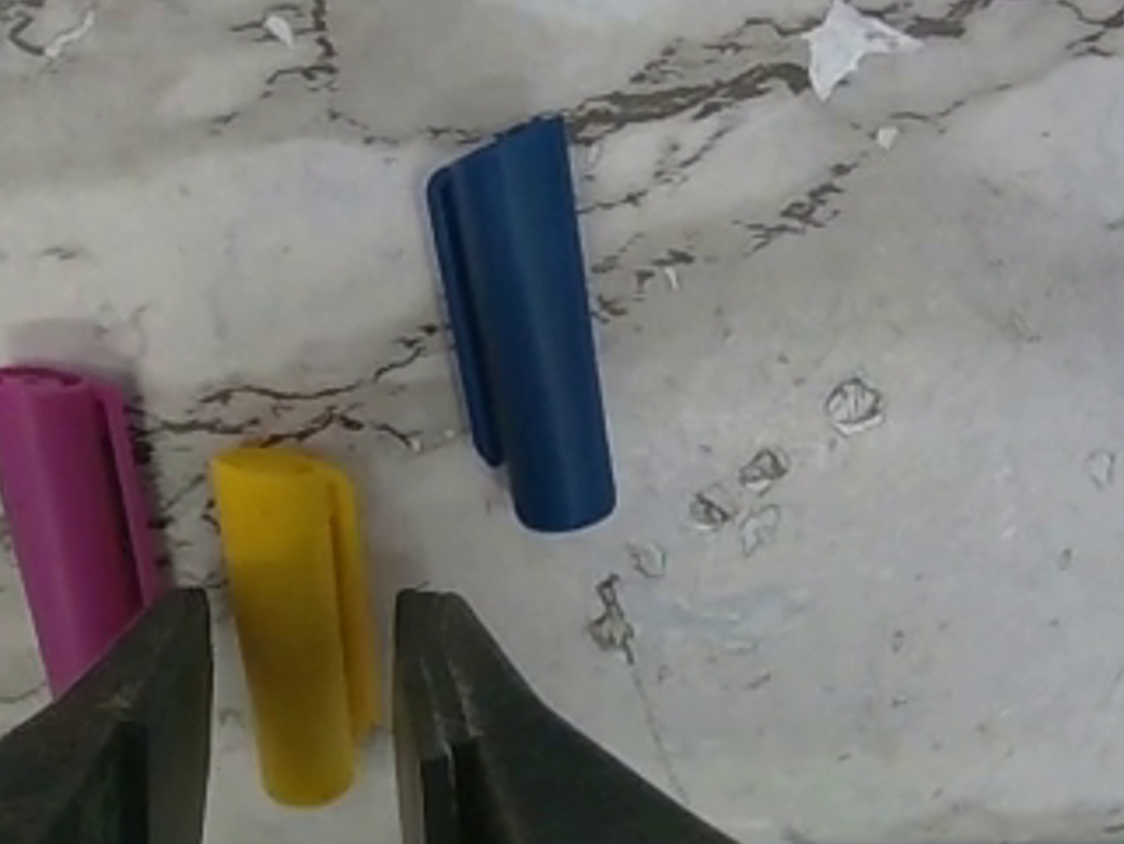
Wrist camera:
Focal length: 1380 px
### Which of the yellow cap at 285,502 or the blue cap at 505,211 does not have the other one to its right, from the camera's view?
the blue cap

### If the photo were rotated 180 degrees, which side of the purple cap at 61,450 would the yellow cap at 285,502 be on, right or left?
left

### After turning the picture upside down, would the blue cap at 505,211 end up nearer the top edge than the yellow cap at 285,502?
no

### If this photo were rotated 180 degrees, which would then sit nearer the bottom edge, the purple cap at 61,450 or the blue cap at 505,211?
the blue cap

